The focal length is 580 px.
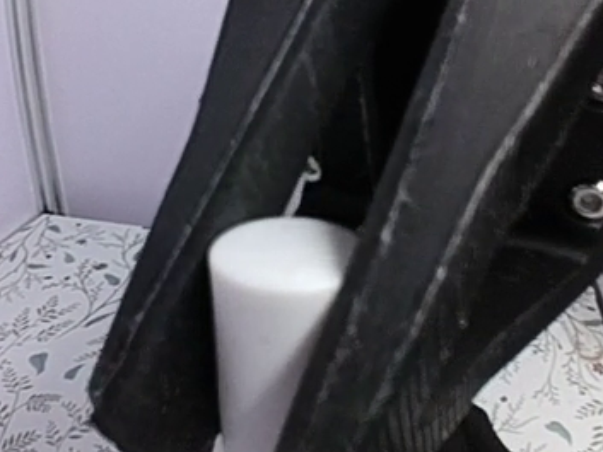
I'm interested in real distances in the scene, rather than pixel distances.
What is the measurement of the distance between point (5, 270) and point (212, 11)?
1.291 ft

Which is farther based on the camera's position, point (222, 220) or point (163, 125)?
point (163, 125)

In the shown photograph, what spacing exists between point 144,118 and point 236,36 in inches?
27.26

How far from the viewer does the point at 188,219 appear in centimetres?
6.3

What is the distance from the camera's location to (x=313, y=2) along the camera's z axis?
7.1 cm

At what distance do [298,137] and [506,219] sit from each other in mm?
28

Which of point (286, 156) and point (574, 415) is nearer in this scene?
point (286, 156)

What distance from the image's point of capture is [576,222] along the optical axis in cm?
8.6

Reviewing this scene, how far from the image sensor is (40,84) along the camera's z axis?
0.740m

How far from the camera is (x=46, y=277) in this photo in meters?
0.617

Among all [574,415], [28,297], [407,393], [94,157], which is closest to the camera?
[407,393]

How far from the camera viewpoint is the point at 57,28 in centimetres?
70.3

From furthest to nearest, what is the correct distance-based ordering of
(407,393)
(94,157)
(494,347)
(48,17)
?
(94,157) → (48,17) → (494,347) → (407,393)

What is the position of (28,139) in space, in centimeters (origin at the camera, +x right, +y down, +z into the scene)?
(-38.9, -11.8, 75.9)

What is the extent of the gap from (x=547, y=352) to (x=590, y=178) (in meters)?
0.458

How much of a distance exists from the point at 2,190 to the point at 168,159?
23.6 cm

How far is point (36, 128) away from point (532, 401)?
705 millimetres

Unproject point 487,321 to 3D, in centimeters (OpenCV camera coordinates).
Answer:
(2.5, 1.3, 7.6)

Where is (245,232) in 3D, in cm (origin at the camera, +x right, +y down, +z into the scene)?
(-0.6, 0.1, 6.2)

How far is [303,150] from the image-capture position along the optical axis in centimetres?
7.3

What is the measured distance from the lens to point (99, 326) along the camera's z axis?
1.758ft

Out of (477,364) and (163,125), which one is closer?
(477,364)

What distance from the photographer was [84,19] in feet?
2.258
